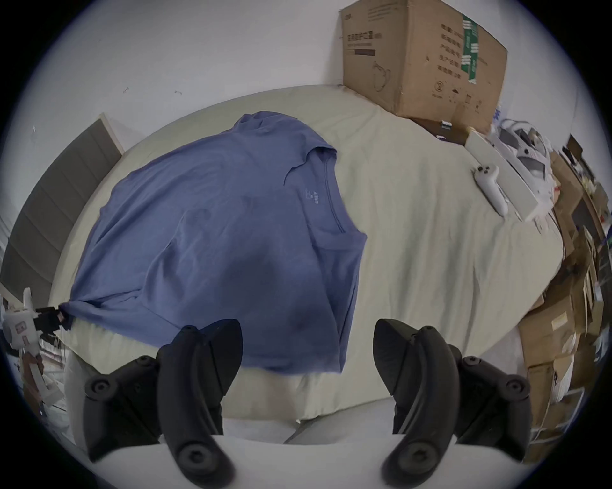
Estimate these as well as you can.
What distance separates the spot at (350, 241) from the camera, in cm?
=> around 18.9 cm
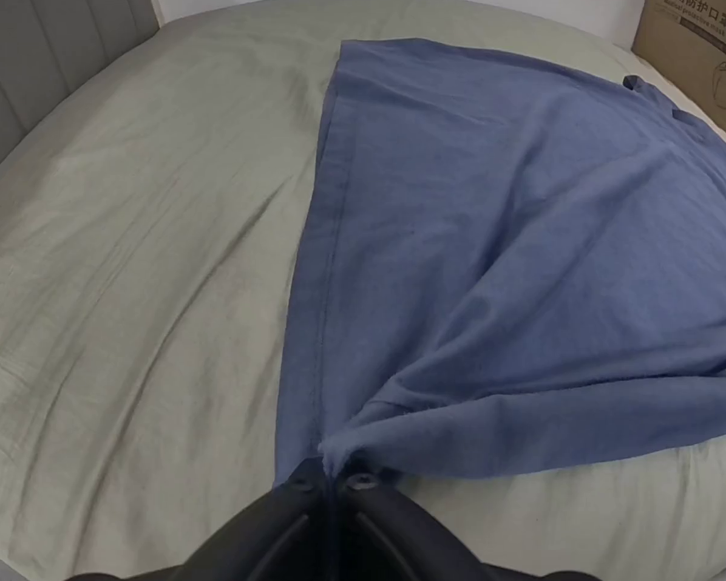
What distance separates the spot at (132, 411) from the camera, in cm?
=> around 12.5 cm
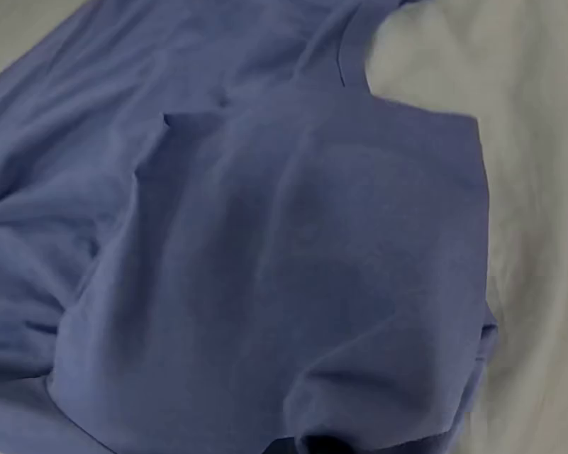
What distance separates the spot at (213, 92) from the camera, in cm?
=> around 23.3 cm
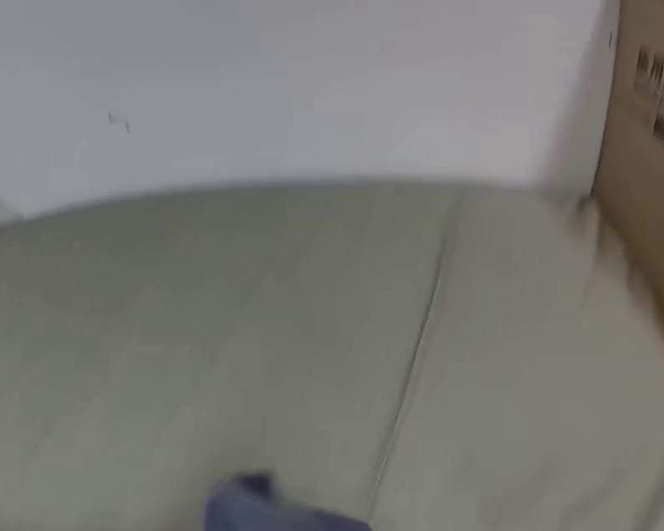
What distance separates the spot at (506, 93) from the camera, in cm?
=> around 82.2 cm
